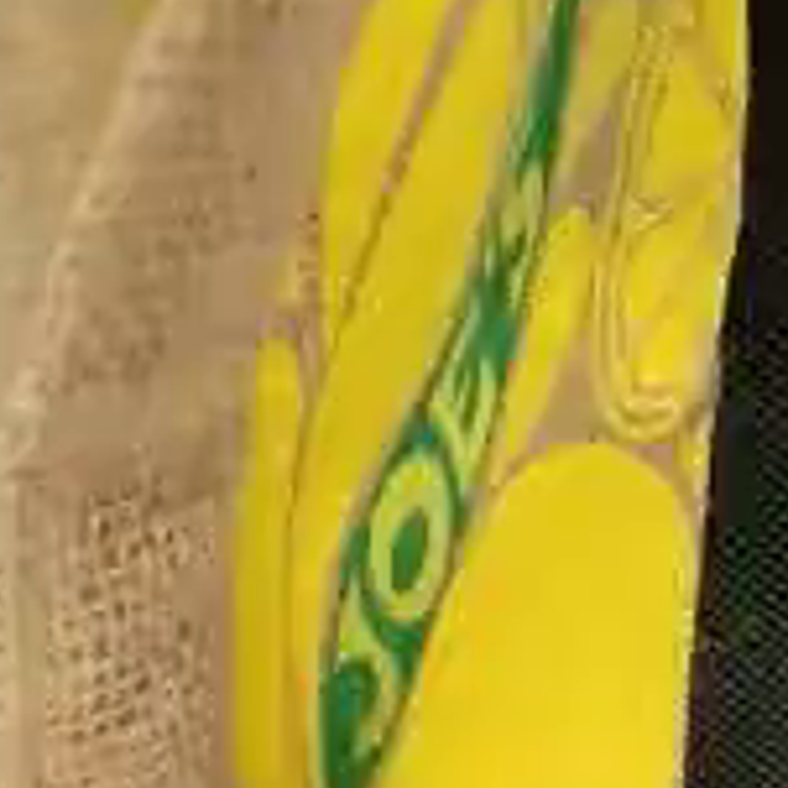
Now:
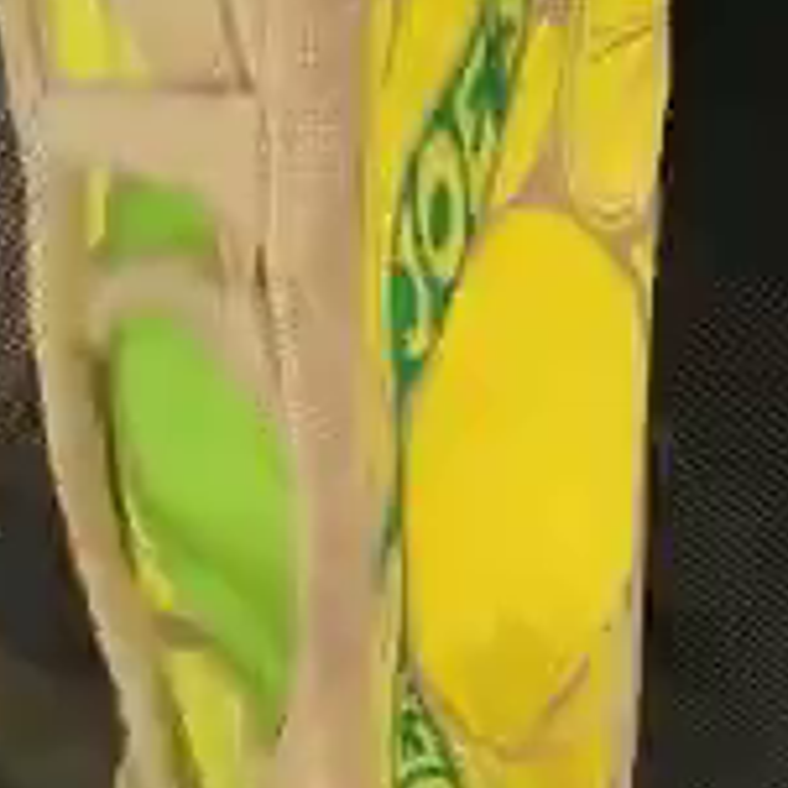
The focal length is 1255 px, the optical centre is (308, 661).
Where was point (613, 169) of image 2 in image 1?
[659, 359]
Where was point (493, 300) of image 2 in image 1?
[489, 591]
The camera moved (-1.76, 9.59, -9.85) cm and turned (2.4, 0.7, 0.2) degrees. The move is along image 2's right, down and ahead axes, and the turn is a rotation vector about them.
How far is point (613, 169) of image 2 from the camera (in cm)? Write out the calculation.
In image 1: (659, 359)
Lens distortion: small
With the camera's turn undone = (659, 359) rotated by (-2.4, -0.7, -0.2) degrees = (638, 414)
Parallax in y = 414 - 169 = 245 px
Pixels from centre = 414 - 661 = -247 px
Depth = (focal length * move down - pixels from centre * move ahead) / parallax = (1255 * 9.59 - (-247) * (-9.85)) / 245 = (12035.45 - 2432.95) / 245 = 9602.5 / 245 = 39.2 cm
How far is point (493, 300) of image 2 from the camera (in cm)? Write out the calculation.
In image 1: (489, 591)
Lens distortion: small
With the camera's turn undone = (489, 591) rotated by (-2.4, -0.7, -0.2) degrees = (473, 643)
Parallax in y = 643 - 300 = 343 px
Pixels from centre = 643 - 661 = -18 px
Depth = (focal length * move down - pixels from centre * move ahead) / parallax = (1255 * 9.59 - (-18) * (-9.85)) / 343 = (12035.45 - 177.3) / 343 = 11858.15 / 343 = 34.6 cm
